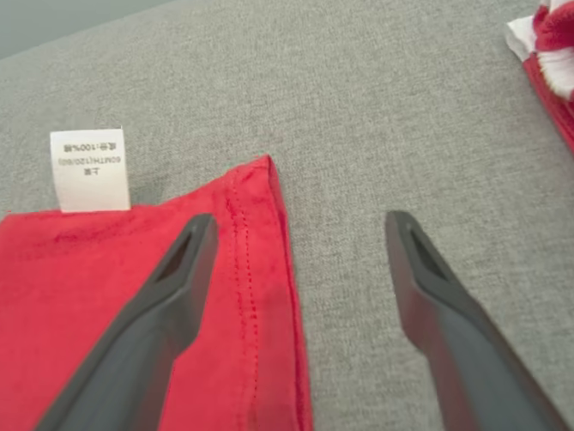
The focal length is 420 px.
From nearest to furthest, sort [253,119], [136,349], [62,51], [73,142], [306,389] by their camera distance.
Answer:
[136,349] < [306,389] < [73,142] < [253,119] < [62,51]

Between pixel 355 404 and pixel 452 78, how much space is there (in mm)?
130

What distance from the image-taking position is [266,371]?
5.16 inches

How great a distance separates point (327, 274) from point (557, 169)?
0.085 metres

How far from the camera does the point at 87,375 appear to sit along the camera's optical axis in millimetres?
67

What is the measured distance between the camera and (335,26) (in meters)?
0.213

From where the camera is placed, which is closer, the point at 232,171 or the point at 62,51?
the point at 232,171

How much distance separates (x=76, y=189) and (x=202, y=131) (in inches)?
2.37

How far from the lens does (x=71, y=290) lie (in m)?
0.158

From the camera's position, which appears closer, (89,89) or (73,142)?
(73,142)

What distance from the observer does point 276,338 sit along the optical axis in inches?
5.31

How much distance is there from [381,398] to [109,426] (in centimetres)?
8.3

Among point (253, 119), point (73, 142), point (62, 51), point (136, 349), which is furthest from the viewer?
point (62, 51)

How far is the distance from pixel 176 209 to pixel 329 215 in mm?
60

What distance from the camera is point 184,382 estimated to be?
0.134m

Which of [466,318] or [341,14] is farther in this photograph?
[341,14]

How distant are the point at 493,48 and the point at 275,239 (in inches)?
4.90

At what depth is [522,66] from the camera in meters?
0.168

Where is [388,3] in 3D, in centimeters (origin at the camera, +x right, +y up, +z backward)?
(5.2, 10.9, -21.2)

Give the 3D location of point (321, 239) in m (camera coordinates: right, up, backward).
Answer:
(0.012, -0.008, -0.151)

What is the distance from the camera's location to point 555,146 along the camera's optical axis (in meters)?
0.146

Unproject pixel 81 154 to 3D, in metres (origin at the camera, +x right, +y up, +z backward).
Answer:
(-0.077, 0.023, -0.157)

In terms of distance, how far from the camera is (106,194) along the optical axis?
164 mm
